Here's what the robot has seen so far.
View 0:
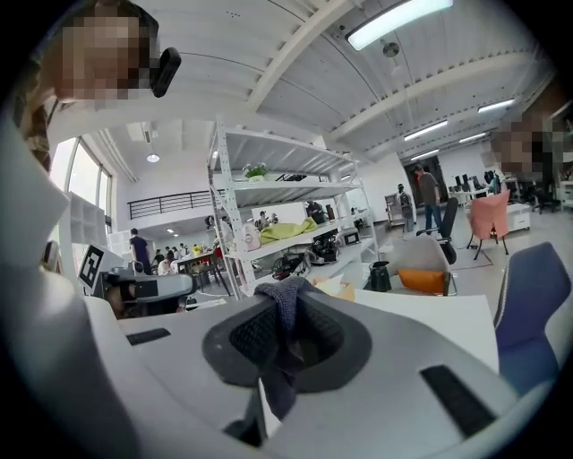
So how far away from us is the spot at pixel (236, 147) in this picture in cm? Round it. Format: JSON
{"result_cm": 98}
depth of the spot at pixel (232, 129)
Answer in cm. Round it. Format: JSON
{"result_cm": 78}
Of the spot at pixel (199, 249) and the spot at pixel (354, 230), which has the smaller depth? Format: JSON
{"result": "spot at pixel (354, 230)"}
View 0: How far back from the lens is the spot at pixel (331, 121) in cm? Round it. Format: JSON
{"result_cm": 225}
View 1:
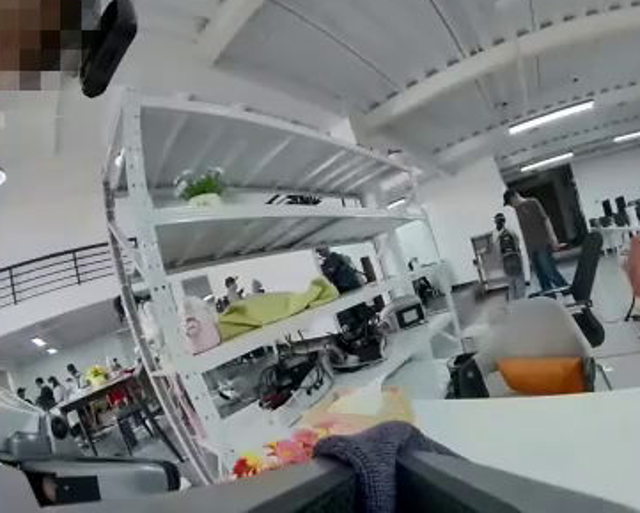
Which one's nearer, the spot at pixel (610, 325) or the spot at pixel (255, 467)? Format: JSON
{"result": "spot at pixel (255, 467)"}
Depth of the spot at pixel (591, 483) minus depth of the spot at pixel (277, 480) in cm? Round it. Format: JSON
{"result_cm": 7}
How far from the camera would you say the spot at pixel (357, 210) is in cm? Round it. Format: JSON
{"result_cm": 143}
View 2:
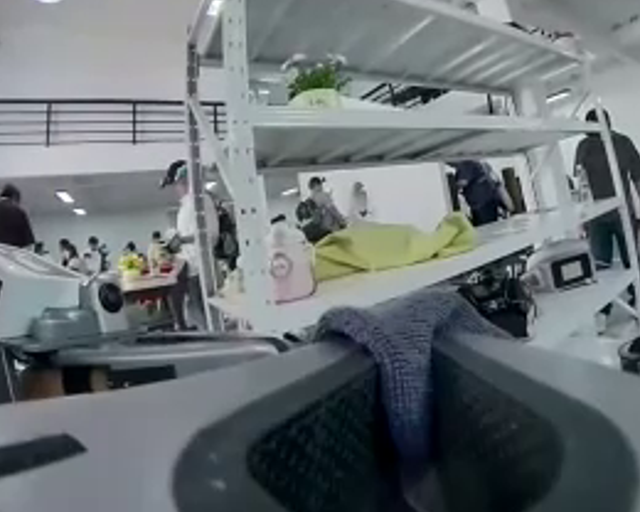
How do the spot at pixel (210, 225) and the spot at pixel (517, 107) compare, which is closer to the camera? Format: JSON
{"result": "spot at pixel (210, 225)"}
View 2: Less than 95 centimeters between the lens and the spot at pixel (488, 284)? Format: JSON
{"result": false}
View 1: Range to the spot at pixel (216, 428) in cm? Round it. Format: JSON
{"result_cm": 64}
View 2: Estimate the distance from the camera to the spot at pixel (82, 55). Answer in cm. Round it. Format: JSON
{"result_cm": 560}
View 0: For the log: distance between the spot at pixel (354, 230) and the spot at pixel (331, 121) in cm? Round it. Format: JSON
{"result_cm": 219}
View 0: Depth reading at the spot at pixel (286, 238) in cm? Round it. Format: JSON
{"result_cm": 103}
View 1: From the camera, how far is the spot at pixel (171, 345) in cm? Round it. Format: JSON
{"result_cm": 66}
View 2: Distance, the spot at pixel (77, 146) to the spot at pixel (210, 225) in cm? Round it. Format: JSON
{"result_cm": 642}
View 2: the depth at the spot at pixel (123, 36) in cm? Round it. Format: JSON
{"result_cm": 579}
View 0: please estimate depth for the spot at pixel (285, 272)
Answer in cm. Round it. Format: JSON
{"result_cm": 110}
